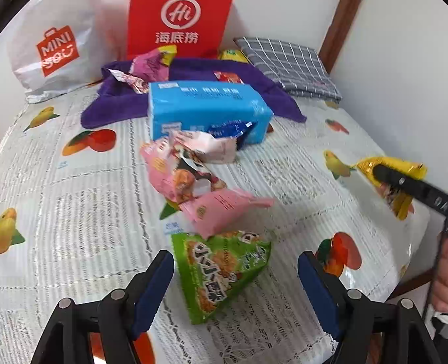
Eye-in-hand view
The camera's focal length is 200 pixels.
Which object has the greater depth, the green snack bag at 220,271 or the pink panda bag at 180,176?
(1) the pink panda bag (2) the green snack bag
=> 1
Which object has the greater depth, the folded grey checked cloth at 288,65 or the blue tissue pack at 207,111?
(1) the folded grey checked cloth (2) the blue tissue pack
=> 1
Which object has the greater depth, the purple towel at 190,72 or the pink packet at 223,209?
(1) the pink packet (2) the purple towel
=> 2
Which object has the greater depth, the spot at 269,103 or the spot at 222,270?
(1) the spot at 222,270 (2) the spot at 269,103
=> 2
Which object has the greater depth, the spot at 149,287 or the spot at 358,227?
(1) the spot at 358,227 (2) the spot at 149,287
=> 1
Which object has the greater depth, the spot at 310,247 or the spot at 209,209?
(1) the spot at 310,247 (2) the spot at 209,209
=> 1
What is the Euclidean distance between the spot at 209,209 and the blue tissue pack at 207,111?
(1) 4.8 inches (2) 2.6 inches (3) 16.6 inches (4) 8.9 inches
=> 1
